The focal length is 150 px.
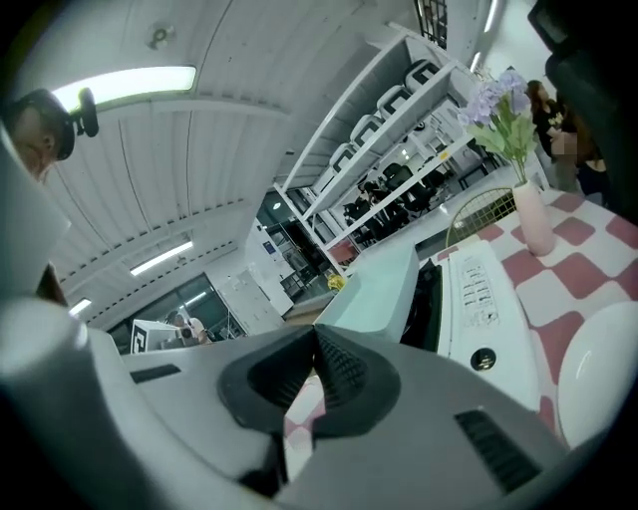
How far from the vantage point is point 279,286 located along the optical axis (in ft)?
14.051

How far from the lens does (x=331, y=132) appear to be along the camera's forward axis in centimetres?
121.6

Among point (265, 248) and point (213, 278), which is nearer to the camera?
point (213, 278)

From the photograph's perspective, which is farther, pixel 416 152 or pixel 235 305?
pixel 416 152

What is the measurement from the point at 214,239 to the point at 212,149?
7.901 feet

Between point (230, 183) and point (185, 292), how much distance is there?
3.112 m

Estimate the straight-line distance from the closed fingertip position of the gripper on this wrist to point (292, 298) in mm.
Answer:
4393

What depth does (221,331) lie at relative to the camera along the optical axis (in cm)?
314.2

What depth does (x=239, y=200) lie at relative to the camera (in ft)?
9.207

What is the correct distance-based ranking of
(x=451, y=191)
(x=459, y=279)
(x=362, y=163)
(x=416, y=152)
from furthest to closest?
1. (x=416, y=152)
2. (x=451, y=191)
3. (x=362, y=163)
4. (x=459, y=279)

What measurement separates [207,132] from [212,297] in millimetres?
3680

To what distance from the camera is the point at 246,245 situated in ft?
14.444

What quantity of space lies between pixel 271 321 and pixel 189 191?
3397 mm

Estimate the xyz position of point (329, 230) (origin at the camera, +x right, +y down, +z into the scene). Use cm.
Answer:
(36.6, -83.2, 518.8)

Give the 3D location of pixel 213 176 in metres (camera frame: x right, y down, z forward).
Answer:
(-1.578, -1.170, 1.854)

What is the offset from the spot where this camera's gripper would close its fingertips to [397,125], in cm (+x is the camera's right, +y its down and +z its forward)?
(61.2, -105.6, 76.9)

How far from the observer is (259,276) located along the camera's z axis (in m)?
4.179

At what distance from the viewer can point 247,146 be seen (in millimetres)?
1807

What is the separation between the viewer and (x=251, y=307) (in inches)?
144.28

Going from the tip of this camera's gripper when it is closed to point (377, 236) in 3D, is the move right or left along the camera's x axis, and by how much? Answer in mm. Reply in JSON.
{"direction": "right", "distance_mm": 857}

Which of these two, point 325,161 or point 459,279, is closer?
point 459,279

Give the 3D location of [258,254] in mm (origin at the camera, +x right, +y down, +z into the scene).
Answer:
(-1844, 0, 4442)

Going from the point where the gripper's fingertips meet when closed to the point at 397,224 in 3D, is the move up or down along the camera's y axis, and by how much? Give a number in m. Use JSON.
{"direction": "up", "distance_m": 0.478}

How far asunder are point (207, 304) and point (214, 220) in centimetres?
219.4

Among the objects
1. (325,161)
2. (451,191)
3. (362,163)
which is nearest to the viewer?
(362,163)

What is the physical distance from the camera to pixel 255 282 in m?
4.041

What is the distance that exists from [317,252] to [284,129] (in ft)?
11.732
